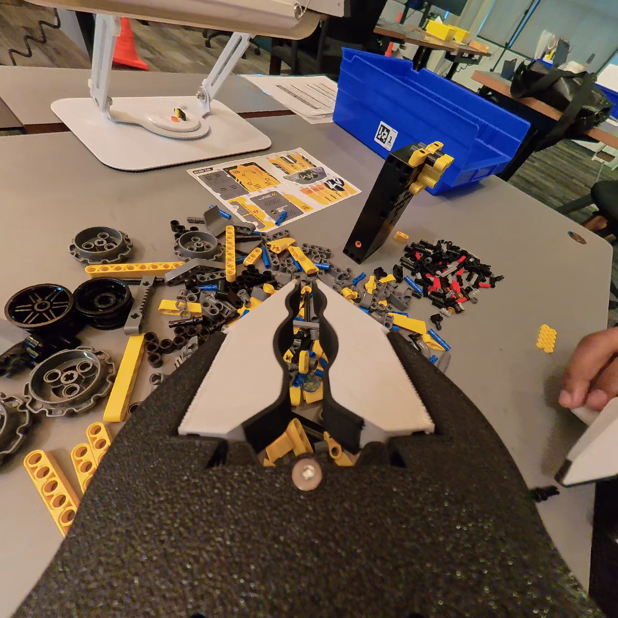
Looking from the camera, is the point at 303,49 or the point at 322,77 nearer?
the point at 322,77

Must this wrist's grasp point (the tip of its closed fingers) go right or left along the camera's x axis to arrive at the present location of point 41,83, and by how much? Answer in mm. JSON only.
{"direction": "left", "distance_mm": 341}

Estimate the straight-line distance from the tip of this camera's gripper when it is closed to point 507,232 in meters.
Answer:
0.424

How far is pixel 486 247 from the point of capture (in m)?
0.369

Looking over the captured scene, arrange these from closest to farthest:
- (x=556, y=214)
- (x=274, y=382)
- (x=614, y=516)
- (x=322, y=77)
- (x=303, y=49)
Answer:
(x=274, y=382), (x=614, y=516), (x=556, y=214), (x=322, y=77), (x=303, y=49)

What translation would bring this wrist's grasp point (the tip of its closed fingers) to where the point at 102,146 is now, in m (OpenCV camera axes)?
(-0.225, -0.162, 0.129)

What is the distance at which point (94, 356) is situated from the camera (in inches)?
5.85

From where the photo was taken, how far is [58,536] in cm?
11.6

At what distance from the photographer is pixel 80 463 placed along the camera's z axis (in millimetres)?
126

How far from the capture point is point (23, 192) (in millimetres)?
223

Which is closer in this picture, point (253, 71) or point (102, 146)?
point (102, 146)

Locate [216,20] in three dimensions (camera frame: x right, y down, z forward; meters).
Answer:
(-0.082, -0.255, 0.229)

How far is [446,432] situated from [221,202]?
0.293m

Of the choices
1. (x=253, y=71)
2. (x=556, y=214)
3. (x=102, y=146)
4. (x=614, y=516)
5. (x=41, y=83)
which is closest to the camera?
(x=614, y=516)

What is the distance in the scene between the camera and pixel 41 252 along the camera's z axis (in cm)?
19.5

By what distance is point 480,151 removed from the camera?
50.1cm

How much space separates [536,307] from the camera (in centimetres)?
31.2

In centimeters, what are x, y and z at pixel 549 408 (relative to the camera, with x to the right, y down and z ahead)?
(21.1, 8.7, 22.7)

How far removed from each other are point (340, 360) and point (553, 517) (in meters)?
0.216

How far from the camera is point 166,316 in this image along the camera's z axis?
0.189 meters

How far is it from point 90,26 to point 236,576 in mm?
2134

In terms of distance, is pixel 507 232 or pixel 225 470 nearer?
pixel 225 470

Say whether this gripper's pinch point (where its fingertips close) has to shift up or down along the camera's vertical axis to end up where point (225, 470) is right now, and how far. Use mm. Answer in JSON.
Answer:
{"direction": "down", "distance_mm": 47}

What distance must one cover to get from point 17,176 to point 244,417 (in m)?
0.329

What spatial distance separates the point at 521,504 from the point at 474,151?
0.641 metres

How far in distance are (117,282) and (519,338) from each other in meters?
0.366

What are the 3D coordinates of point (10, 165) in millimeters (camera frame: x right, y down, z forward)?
(-273, -132, 237)
